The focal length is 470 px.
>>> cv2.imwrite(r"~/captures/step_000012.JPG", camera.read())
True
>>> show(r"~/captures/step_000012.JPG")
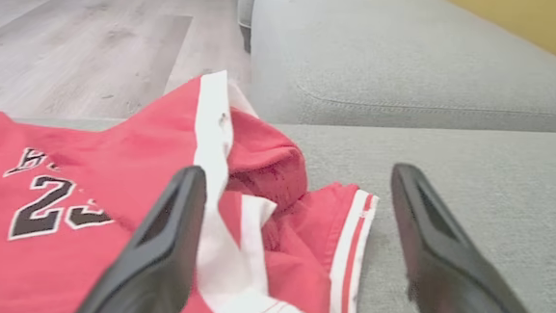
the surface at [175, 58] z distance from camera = 169.9cm
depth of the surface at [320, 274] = 19.8cm
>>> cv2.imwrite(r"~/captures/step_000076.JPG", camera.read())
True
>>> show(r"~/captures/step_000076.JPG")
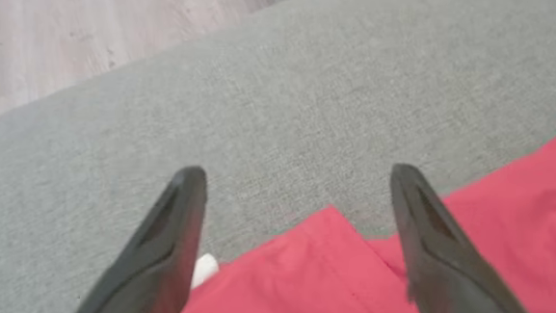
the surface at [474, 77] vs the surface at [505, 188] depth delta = 5.2cm
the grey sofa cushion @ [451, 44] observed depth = 26.4cm
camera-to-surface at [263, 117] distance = 26.6cm
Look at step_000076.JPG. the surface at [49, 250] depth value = 25.4cm
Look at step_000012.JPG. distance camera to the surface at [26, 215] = 16.7cm
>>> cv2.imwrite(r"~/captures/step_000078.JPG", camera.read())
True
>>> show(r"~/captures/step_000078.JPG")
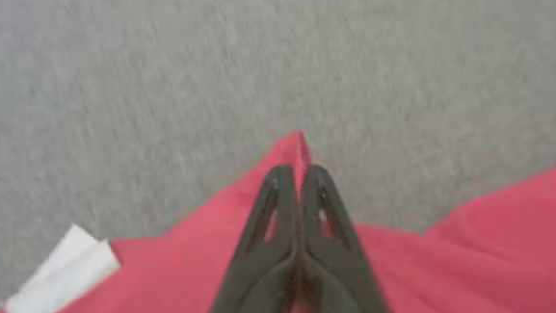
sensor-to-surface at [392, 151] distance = 16.4cm
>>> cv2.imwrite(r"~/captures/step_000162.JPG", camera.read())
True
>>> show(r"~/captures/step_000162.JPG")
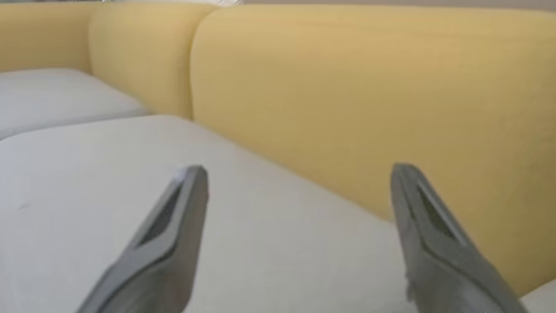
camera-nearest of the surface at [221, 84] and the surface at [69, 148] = The surface at [69, 148]
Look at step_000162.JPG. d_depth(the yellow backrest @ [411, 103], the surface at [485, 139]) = 9.9cm
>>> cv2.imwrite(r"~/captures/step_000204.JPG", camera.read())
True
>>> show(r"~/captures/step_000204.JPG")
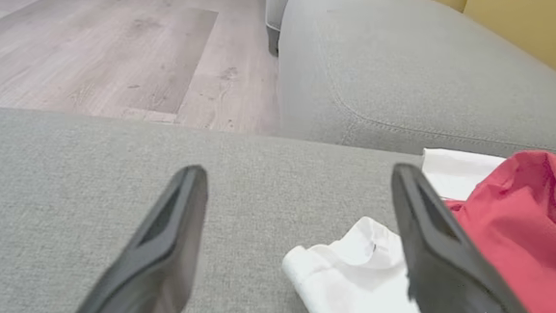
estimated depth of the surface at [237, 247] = 27.9cm
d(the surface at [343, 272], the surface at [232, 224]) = 7.9cm
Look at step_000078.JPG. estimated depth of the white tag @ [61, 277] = 15.4cm
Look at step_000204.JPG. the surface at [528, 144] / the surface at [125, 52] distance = 132.8cm
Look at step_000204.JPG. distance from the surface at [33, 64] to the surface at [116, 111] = 37.6cm
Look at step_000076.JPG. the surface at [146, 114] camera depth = 29.1cm
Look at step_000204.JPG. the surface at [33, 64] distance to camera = 137.5cm
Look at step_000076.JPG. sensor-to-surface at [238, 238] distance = 22.9cm
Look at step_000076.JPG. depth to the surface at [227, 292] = 18.6cm
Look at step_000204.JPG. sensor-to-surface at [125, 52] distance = 158.6cm
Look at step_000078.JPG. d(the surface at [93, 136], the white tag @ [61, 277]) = 5.1cm
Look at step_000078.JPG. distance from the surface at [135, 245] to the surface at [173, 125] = 4.5cm
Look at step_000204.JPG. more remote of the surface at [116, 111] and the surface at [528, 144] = The surface at [116, 111]
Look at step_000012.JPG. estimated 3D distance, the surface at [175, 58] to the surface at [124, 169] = 154.3cm
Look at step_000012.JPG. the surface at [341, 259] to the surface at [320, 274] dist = 4.9cm
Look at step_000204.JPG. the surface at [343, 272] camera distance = 25.7cm
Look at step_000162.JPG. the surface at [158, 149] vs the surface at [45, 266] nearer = The surface at [45, 266]
